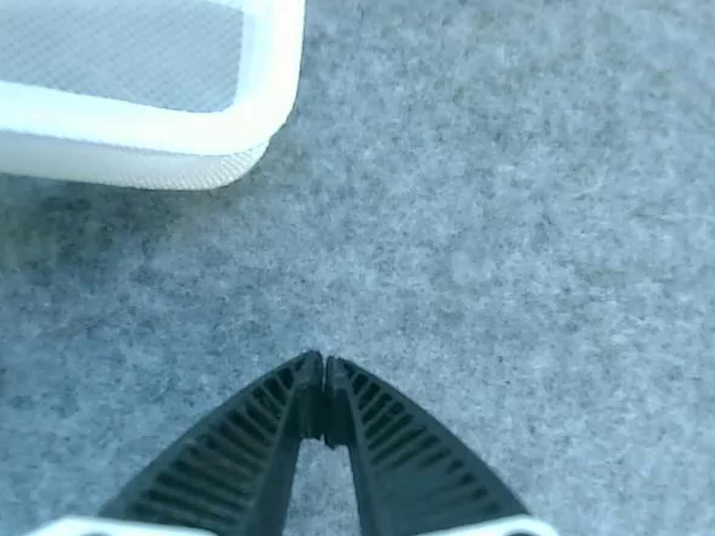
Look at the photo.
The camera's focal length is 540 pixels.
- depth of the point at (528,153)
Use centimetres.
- 14.6 centimetres.
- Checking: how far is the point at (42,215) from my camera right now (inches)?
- 5.4 inches.
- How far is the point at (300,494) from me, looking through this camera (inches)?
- 5.1 inches.
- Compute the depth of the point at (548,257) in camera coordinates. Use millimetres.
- 142 millimetres.
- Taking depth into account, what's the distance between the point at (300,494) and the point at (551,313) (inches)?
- 3.0 inches.
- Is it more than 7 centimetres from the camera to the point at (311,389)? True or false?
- True.
